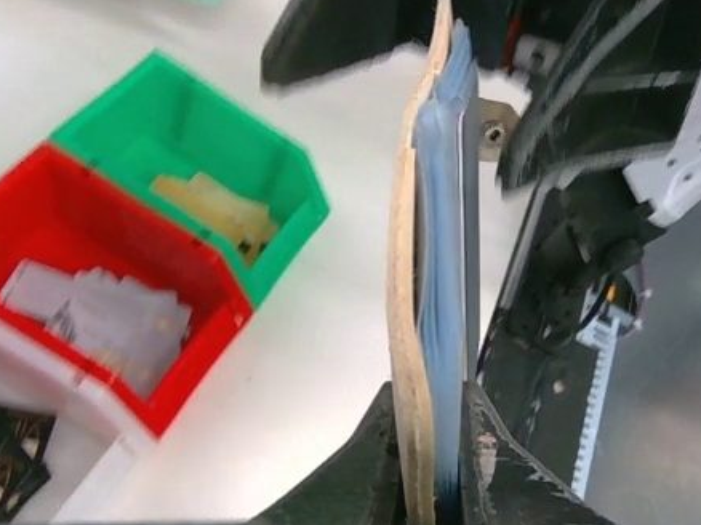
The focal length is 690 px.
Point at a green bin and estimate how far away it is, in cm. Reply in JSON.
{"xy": [159, 127], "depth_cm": 57.5}
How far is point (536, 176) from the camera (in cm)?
18.4
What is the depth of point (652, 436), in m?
0.675
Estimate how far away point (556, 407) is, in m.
0.641
